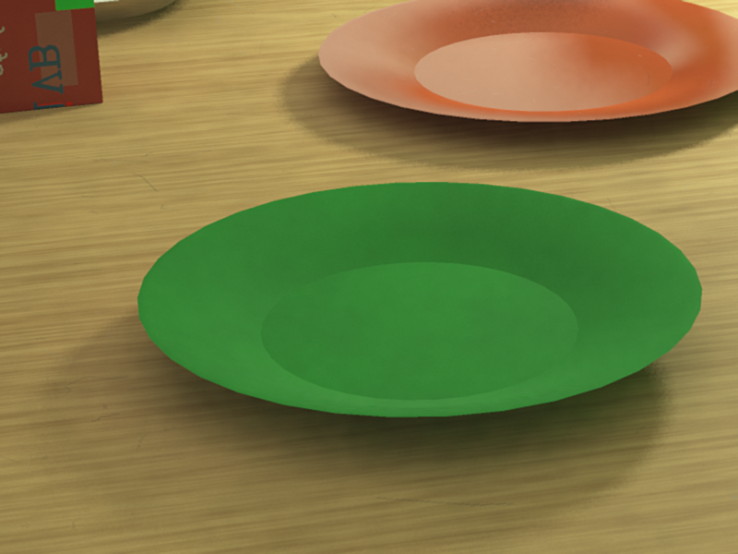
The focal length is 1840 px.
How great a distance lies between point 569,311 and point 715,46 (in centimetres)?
32.8

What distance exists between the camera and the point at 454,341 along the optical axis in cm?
68.0

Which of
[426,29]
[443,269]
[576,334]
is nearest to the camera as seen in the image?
[576,334]

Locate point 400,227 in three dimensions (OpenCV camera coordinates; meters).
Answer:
(0.013, -0.020, 0.761)

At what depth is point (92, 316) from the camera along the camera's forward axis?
2.355 feet

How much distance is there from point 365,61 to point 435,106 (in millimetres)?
90

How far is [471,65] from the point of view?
3.232 ft

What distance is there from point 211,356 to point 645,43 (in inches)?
17.47

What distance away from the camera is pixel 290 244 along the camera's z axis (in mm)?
746

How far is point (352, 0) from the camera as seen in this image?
1.12 metres

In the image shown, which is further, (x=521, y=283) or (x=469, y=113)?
(x=469, y=113)

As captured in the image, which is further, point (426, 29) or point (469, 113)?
point (426, 29)

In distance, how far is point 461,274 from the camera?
2.409 ft

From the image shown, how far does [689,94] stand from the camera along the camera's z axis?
903 mm

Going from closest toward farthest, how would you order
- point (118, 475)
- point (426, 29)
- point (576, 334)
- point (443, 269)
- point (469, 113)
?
point (118, 475), point (576, 334), point (443, 269), point (469, 113), point (426, 29)

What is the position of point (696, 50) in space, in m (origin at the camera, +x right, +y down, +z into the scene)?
(0.175, -0.121, 0.981)

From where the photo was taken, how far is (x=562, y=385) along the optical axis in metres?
0.62

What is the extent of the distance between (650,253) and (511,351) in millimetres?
79

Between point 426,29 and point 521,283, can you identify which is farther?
point 426,29

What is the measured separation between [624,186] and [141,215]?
0.712ft

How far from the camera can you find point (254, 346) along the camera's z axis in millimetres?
676

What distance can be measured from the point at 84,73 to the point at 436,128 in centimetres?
18.8

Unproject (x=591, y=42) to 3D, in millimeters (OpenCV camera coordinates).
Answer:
(123, -130, 1017)
